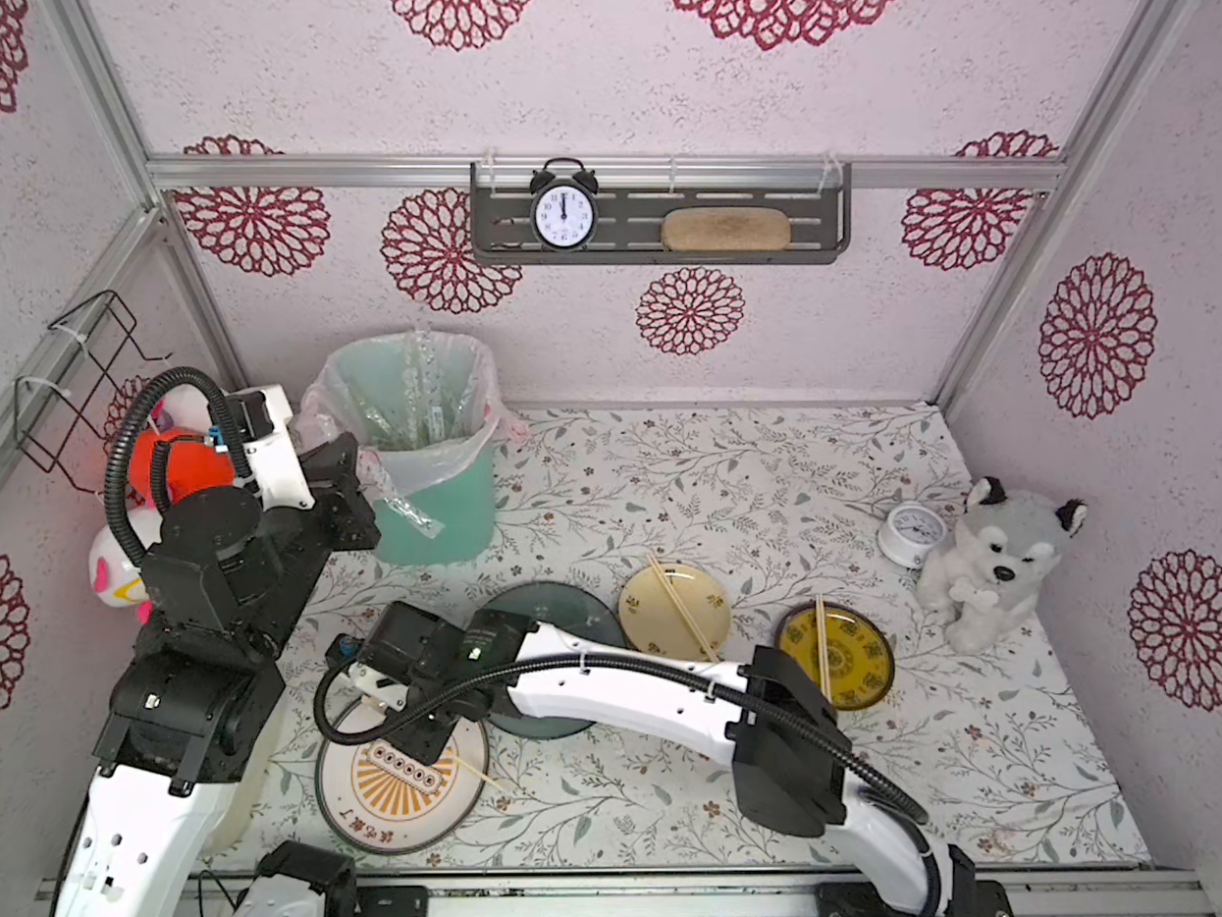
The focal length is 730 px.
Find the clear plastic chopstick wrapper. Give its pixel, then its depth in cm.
(427, 524), 66.7 cm
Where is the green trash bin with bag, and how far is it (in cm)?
(425, 417), 93.1 cm
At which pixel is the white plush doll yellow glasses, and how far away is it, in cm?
(120, 581), 80.9 cm
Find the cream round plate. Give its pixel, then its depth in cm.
(651, 620), 97.1 cm
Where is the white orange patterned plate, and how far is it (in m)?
(375, 791), 0.839 m
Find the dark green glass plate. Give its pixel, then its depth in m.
(566, 608), 0.987 m
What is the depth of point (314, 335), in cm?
116.3
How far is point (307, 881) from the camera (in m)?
0.642
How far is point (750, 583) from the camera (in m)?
1.027
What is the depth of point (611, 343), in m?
1.195
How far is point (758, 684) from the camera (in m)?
0.528
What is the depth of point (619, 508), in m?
1.111
